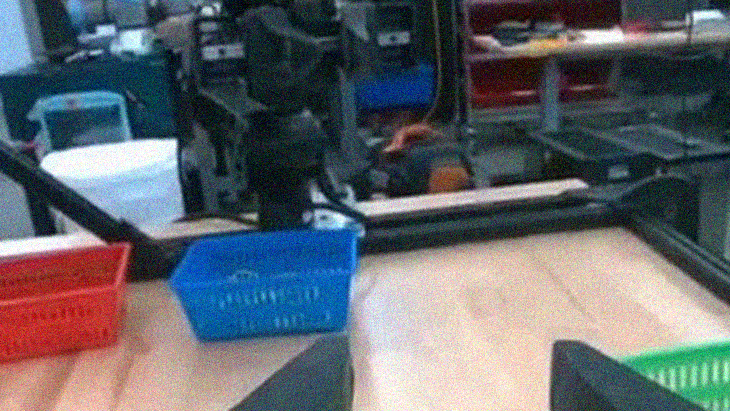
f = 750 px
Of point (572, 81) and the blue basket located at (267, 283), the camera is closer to the blue basket located at (267, 283).
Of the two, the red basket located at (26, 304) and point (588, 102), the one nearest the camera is the red basket located at (26, 304).
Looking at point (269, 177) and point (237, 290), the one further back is point (269, 177).
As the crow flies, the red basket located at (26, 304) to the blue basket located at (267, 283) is 0.192 metres.
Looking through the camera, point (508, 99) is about 3.852 metres away.
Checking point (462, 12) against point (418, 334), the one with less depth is point (418, 334).
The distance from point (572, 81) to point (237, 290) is 3.434 metres.
